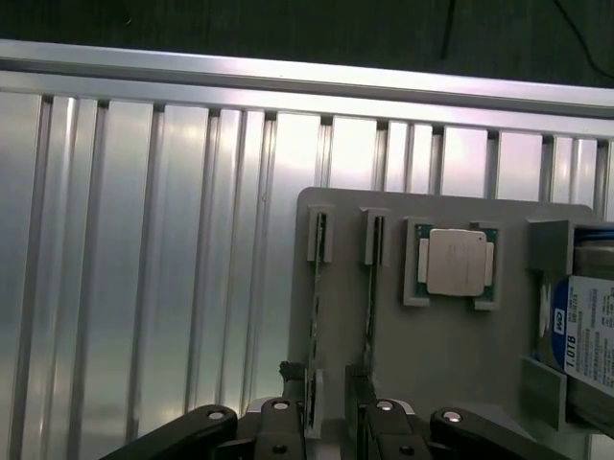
<question>Give me the depth of the silver-and-blue hard drive near 586,332.
a. 10 centimeters
b. 21 centimeters</question>
<answer>b</answer>
<question>I need to know if the processor chip near 459,262 is closer than 10 centimeters to the camera.
a. Yes
b. No</question>
<answer>b</answer>
<question>Camera-to-ribbed aluminium table near 144,239 range?
a. 26 centimeters
b. 40 centimeters</question>
<answer>a</answer>
<question>What depth would a depth sensor at the camera report for the grey holder near 442,364?
a. 36 centimeters
b. 18 centimeters
c. 26 centimeters</question>
<answer>c</answer>
<question>the depth at the spot at 89,408?
a. 26 centimeters
b. 16 centimeters</question>
<answer>a</answer>
